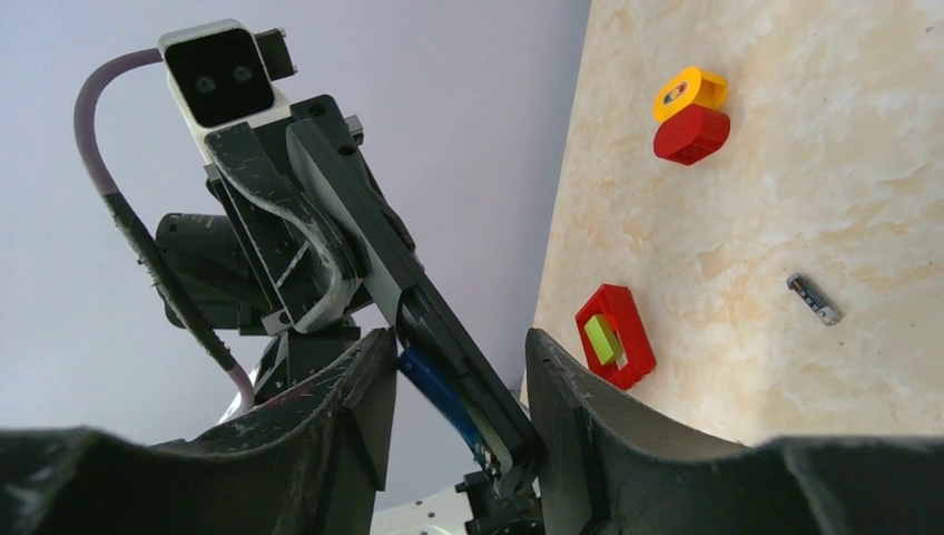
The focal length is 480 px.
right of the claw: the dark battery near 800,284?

yep

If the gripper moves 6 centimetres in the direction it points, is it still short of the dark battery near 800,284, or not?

yep

